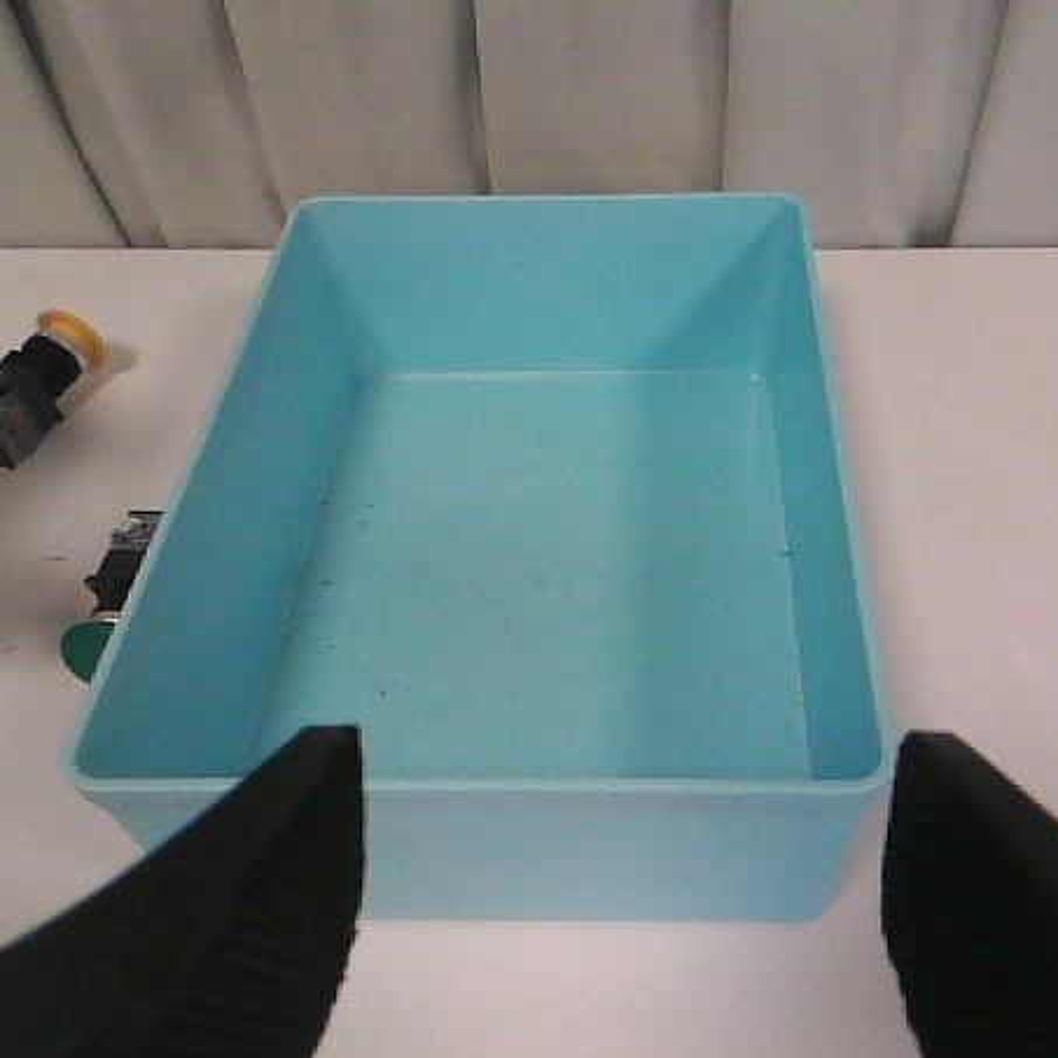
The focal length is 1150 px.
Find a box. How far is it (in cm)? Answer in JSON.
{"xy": [507, 514], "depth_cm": 53.2}
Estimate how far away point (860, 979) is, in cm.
39.0
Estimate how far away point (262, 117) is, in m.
0.611
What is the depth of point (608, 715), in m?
0.455
